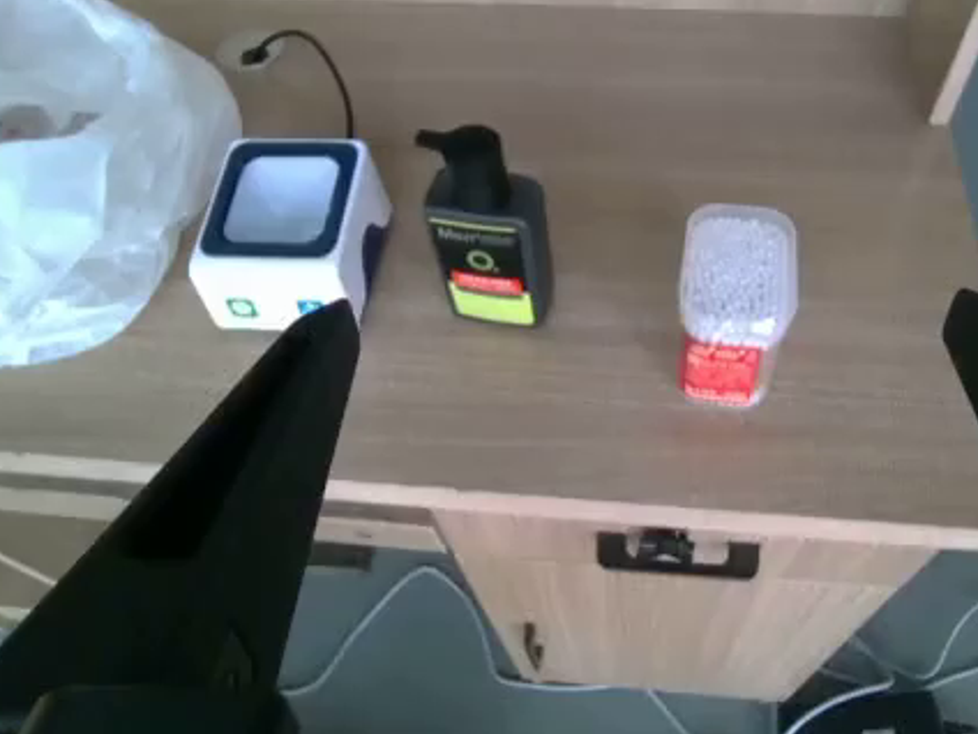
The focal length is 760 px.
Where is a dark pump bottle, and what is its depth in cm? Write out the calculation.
Location: (478, 245)
Endpoints: (431, 235), (544, 218)
Size in pixels = √((544 - 431)² + (235 - 218)²) = 114 px
Real size ≈ 6.4 cm
Depth = focal length · real size / size in pixels = 760 · 6.4 / 114 = 42.7 cm
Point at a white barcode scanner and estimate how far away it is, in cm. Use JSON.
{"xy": [282, 236], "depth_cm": 45.3}
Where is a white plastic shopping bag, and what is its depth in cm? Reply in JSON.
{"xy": [5, 165], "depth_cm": 37.5}
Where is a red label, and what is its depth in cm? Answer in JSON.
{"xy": [723, 372], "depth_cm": 41.4}
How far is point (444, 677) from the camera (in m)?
1.078
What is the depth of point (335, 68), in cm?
64.9
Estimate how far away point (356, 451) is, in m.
0.447
